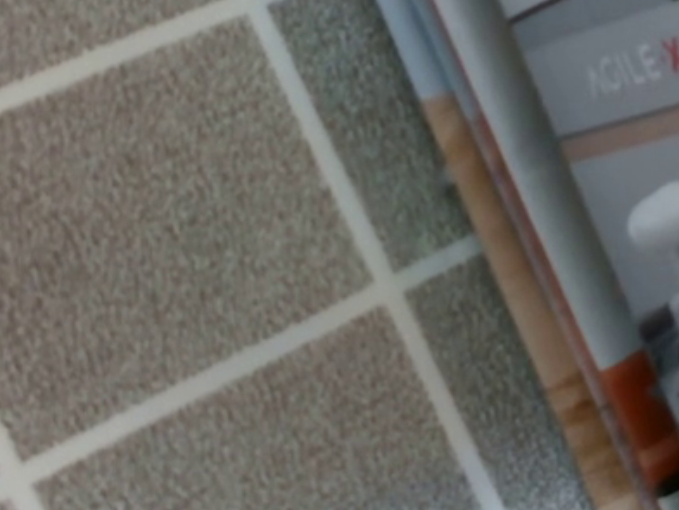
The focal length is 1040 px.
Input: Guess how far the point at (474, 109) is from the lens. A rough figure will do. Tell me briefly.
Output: It's about 13 cm away.
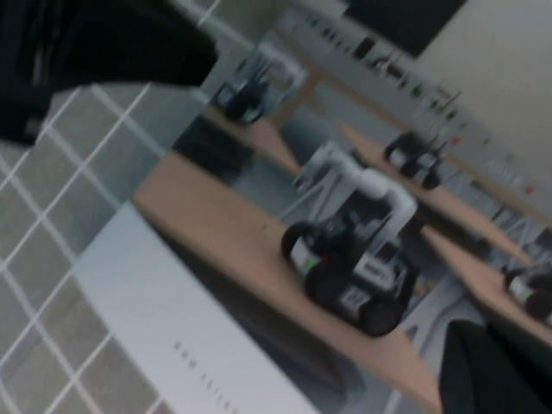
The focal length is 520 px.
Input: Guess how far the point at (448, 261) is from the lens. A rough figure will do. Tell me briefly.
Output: It's about 21 cm away.
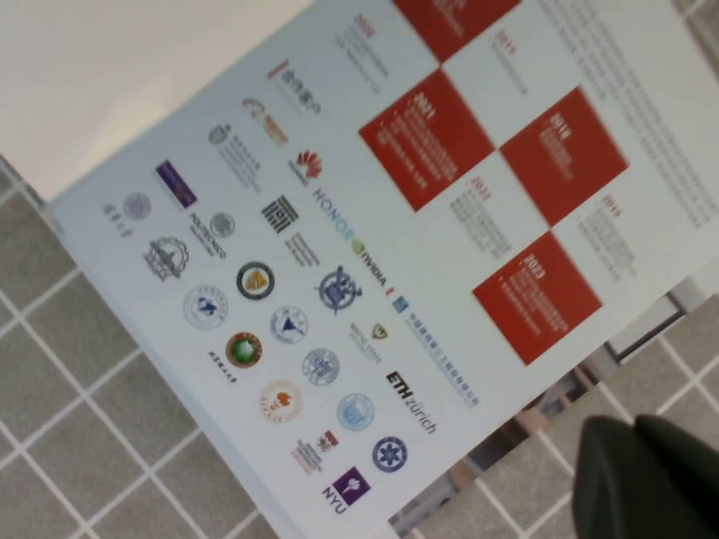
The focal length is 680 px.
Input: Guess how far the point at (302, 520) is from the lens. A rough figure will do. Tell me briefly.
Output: It's about 32 cm away.
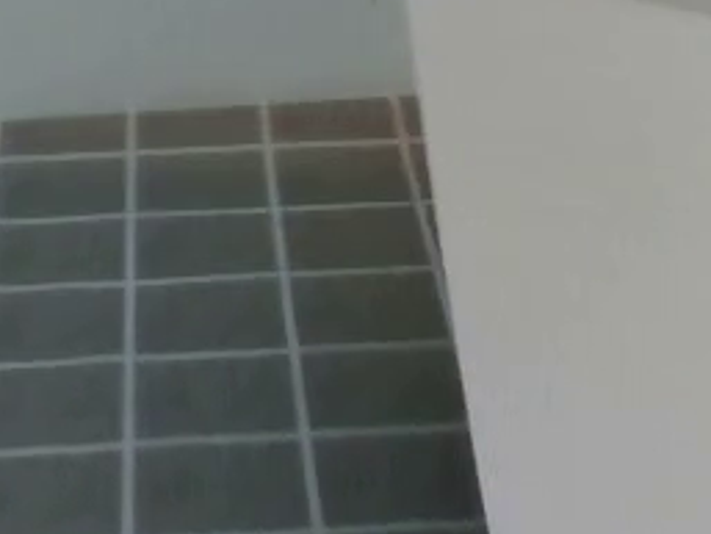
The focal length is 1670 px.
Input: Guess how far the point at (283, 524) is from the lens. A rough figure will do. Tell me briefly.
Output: It's about 45 cm away.
